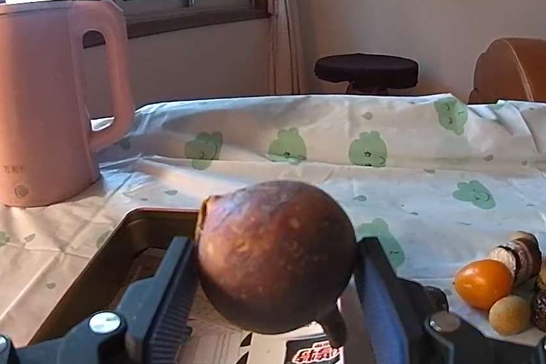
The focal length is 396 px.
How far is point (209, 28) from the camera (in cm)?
188.2
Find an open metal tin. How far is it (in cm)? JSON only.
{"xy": [132, 241], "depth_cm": 27.9}
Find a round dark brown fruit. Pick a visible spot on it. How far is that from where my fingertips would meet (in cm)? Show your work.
Where the fingertips would meet: at (275, 249), depth ≈ 13.1 cm
Round dark brown fruit: at (277, 266), depth ≈ 9.7 cm
Forward = object depth - fingertip depth = 9.7 - 13.1 = -3.4 cm
Right of the fingertips ≈ 0.1 cm
Down from the fingertips ≈ -0.4 cm
Distance = sqrt(forward^2 + right^2 + down^2) = sqrt((-3.4)^2 + 0.1^2 + (-0.4)^2) = 3.4 cm
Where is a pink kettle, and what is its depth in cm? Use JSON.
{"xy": [48, 97], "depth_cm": 35.6}
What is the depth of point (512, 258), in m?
0.22
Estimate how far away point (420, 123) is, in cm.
45.5
